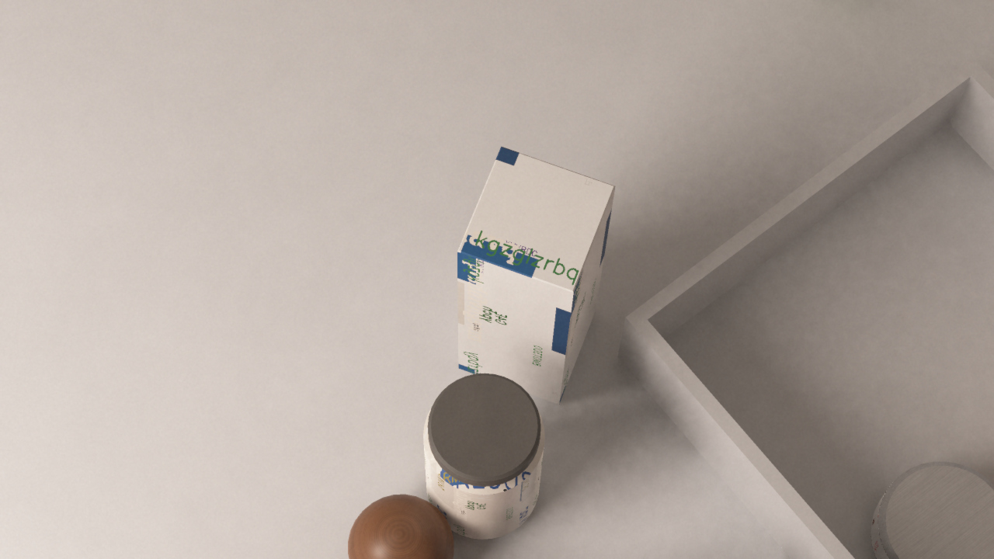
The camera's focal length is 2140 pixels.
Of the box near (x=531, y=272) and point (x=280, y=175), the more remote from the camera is point (x=280, y=175).
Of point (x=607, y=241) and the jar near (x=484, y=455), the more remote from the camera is point (x=607, y=241).
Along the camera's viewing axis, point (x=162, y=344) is 1.42 m out.
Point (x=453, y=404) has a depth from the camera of 1.27 m.
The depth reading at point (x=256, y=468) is 1.39 m.
